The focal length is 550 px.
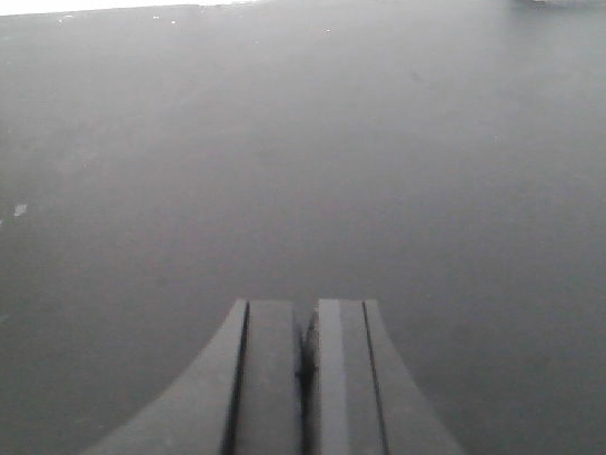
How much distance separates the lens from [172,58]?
0.62 meters

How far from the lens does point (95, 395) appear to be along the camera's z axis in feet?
0.85

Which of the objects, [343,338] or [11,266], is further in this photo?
[11,266]

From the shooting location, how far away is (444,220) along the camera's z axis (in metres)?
0.35

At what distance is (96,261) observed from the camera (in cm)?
34.3

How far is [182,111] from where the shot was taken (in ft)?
1.67

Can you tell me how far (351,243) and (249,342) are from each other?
24.1 centimetres

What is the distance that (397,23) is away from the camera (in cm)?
66.9

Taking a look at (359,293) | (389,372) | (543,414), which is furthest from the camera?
(359,293)

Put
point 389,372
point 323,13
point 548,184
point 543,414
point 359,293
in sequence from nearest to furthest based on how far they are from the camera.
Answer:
1. point 389,372
2. point 543,414
3. point 359,293
4. point 548,184
5. point 323,13

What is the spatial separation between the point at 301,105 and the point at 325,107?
0.02 metres

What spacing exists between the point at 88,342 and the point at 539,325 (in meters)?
0.23

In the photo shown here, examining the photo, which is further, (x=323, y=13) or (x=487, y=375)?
(x=323, y=13)

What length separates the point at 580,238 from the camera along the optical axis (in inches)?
12.78

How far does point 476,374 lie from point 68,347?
0.20 m

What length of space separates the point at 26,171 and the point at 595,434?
1.369ft

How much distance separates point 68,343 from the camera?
289mm

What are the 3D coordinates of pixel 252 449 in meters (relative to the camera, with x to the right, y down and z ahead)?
(-0.007, 0.031, 0.078)

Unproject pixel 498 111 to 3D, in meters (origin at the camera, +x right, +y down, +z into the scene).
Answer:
(0.165, -0.098, 0.459)

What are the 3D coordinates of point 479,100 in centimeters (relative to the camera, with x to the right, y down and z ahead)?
(15.6, -11.2, 48.0)

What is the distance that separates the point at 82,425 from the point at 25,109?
392 mm

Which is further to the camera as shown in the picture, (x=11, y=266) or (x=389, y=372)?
(x=11, y=266)

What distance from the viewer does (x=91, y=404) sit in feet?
0.84
